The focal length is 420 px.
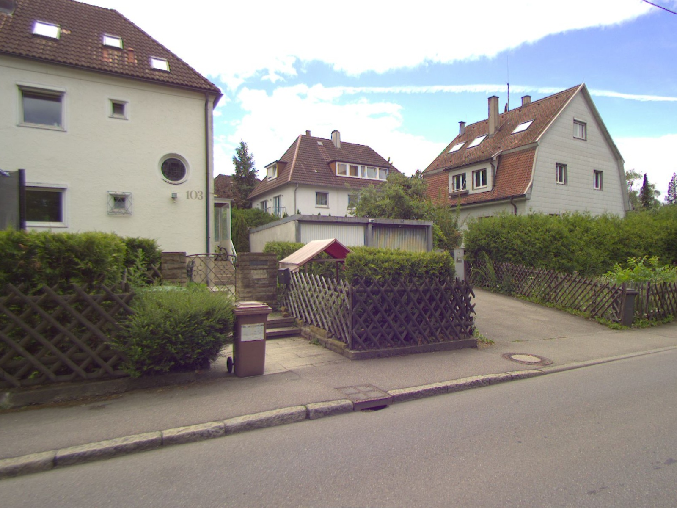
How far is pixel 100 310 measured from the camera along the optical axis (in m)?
4.75

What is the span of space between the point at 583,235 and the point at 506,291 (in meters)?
4.62

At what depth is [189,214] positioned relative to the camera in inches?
583

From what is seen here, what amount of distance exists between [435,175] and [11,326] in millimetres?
28129

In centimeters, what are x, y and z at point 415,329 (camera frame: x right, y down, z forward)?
(129, 122, 691)

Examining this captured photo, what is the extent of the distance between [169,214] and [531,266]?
12.6 meters

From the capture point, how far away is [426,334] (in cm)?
718

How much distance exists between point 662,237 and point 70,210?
23374 mm

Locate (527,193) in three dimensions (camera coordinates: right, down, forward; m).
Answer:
(10.53, -3.24, 22.75)

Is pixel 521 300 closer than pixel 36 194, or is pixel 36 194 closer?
pixel 521 300

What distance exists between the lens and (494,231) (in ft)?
48.0

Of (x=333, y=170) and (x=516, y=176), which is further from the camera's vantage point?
(x=333, y=170)

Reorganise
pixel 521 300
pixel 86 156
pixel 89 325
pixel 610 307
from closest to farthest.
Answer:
pixel 89 325
pixel 610 307
pixel 521 300
pixel 86 156

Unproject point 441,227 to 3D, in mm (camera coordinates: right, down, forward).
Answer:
(4897, -1175, 19528)

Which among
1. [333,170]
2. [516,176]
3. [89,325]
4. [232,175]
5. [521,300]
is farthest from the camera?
[232,175]

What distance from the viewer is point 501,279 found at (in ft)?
46.6

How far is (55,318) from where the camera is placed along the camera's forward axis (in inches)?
191

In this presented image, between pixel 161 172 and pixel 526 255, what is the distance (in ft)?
42.2

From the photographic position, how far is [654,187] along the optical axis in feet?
225

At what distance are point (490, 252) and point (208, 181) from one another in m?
10.5

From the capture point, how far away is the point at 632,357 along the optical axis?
6.91m

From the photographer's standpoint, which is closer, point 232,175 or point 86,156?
point 86,156

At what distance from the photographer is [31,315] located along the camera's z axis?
4.98 metres
